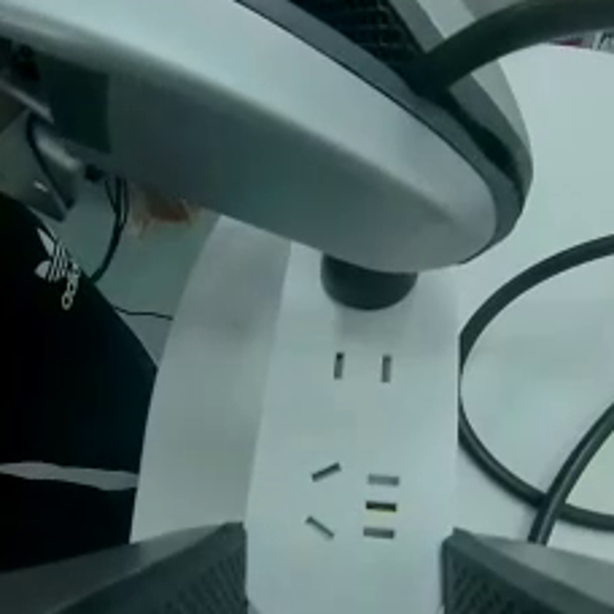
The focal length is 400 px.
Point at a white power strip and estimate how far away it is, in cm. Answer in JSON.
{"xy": [346, 469], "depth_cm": 9.2}
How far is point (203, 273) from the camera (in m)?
0.172
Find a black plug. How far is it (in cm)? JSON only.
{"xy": [370, 284], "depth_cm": 10.8}
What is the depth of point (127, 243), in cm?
121.2
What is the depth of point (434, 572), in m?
0.082
